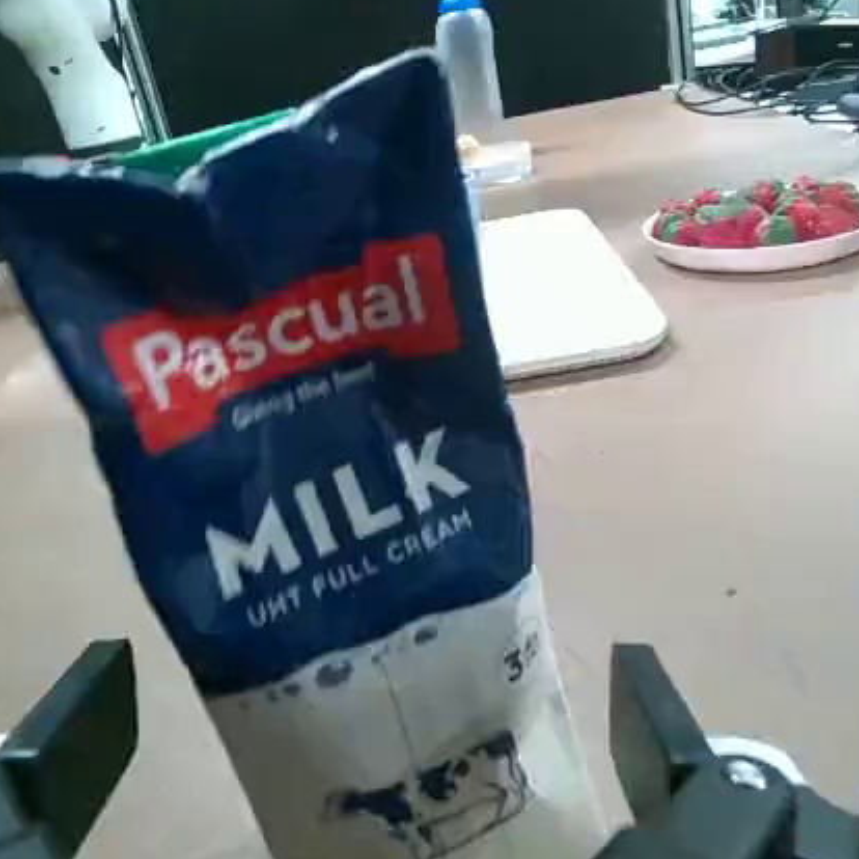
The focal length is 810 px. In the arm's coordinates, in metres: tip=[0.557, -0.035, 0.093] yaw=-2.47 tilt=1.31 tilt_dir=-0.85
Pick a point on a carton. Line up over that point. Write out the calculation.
Carton: at (328, 488)
Going straight down, the gripper lands at: (379, 649)
Offset right in the image ≈ 0.001 m
Offset up in the image ≈ -0.011 m (measured in the arm's xy plane; from this camera angle, the point appears above the landing spot)
Image right, in the arm's axes = (cos(yaw), sin(yaw)) = (cos(-2.47), sin(-2.47)) = (-0.783, -0.622)
Image up, in the arm's axes = (-sin(yaw), cos(yaw)) = (0.622, -0.783)
Move = offset right × image right + offset up × image up = 0.001 × (-0.783, -0.622) + (-0.011) × (0.622, -0.783) = (-0.008, 0.008) m
New position = tip + move = (0.557, -0.035) + (-0.008, 0.008) = (0.549, -0.027) m
Distance to move = √((-0.008)² + 0.008²) = 0.011 m
Lined up already (within 0.02 m)? 0.011 < 0.02, so yes
